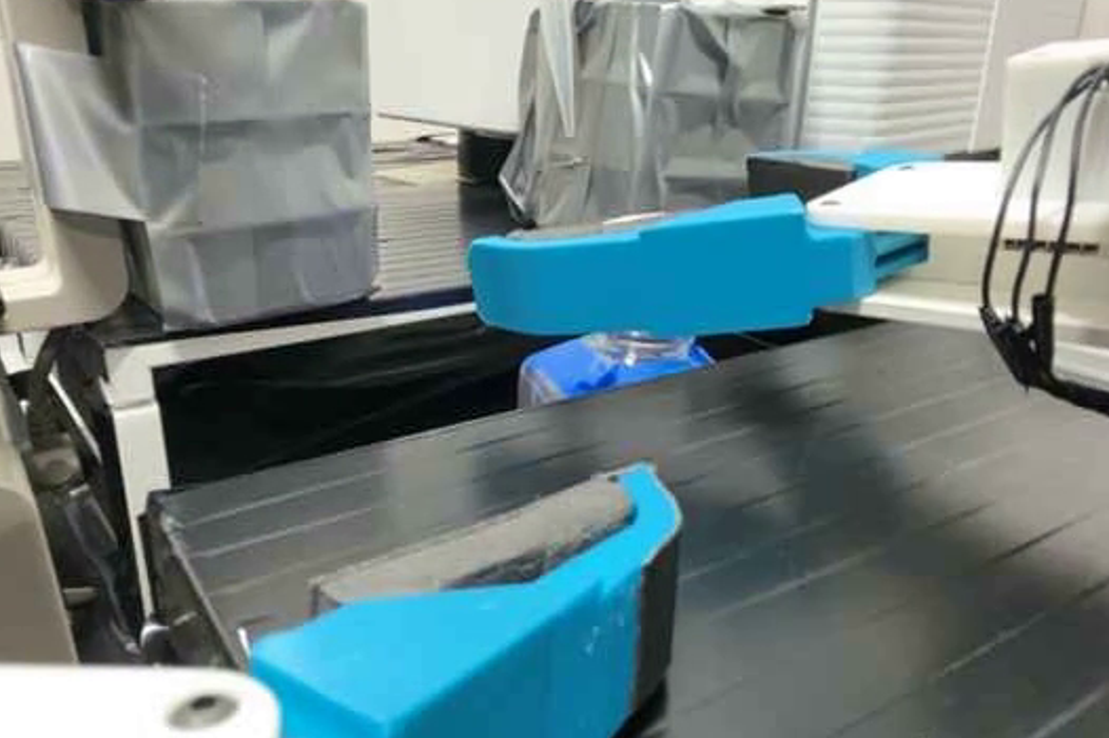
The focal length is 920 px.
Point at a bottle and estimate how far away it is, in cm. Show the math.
Position in the image: (614, 367)
Edge pixels: (520, 381), (696, 339)
Span in the image = √((696 − 520)² + (381 − 339)²) = 181 px
Real span ≈ 7.0 cm
Depth = focal length × real span ÷ span in the image = 920 × 7.0 ÷ 181 = 35.6 cm
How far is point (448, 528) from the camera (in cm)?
21.4
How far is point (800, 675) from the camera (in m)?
0.166
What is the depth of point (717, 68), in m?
0.413
